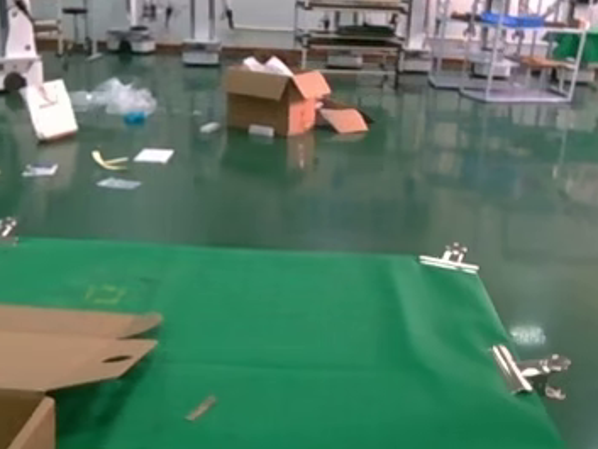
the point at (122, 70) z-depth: 6570 millimeters
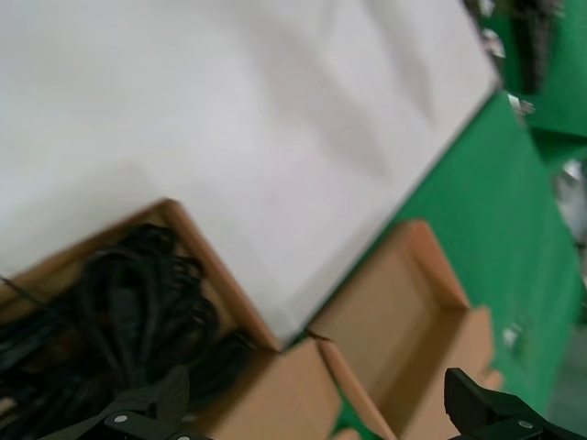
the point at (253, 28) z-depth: 435 millimeters
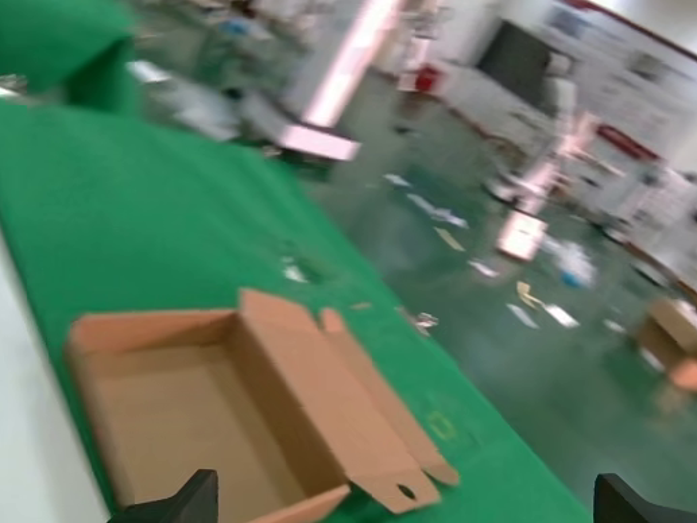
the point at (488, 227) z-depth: 4720 millimeters
